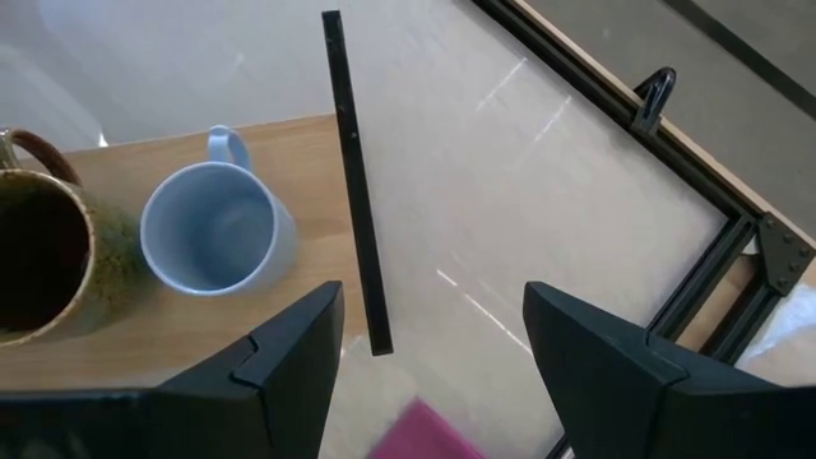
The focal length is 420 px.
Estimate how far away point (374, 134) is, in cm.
43.5
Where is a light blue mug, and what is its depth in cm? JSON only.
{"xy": [219, 235], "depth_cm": 35.1}
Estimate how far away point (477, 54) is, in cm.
45.5
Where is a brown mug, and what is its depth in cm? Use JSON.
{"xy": [72, 262], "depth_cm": 34.3}
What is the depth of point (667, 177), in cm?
44.1
